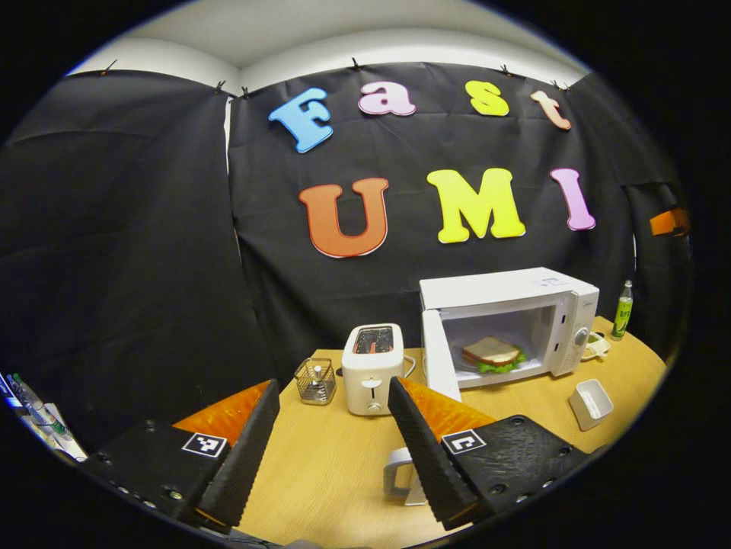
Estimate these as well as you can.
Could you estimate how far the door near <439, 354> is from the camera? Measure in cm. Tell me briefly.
It's roughly 25.4 centimeters from the lens.
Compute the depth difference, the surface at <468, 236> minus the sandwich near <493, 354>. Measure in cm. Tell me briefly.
Roughly 30.9 centimeters farther from the camera.
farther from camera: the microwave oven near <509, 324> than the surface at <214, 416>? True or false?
True
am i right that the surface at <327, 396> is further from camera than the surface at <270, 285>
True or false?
False
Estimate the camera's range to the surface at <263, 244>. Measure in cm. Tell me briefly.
I'd estimate 74.7 centimeters.
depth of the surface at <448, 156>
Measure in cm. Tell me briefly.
Estimated at 73.0 centimeters.
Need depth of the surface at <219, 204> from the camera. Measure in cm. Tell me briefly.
Around 66.8 centimeters.
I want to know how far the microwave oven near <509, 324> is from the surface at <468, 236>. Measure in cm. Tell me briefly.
About 35.3 centimeters, straight-line.
